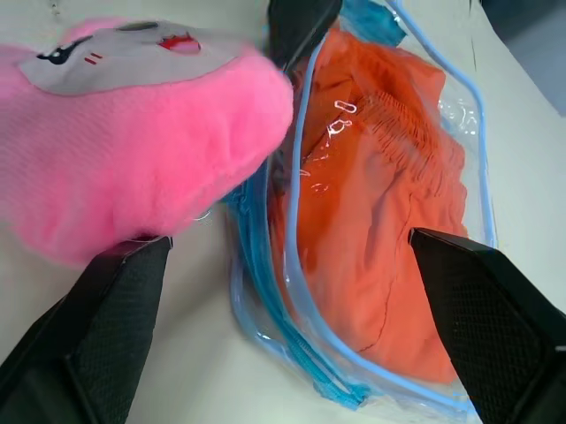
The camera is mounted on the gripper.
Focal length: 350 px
* **nearer to lens (the surface at <167, 167> / the surface at <232, 274>):** The surface at <167, 167>
* **the surface at <467, 336> camera range:** 0.075 metres
* **the surface at <500, 263> camera distance:** 0.071 metres
* **the surface at <214, 112> range from camera:** 0.100 metres
* **depth reading for the surface at <33, 121>:** 0.083 metres
* **depth reading for the surface at <183, 172>:** 0.091 metres
* **the surface at <167, 167> ↔ the surface at <467, 336> distance:** 0.080 metres
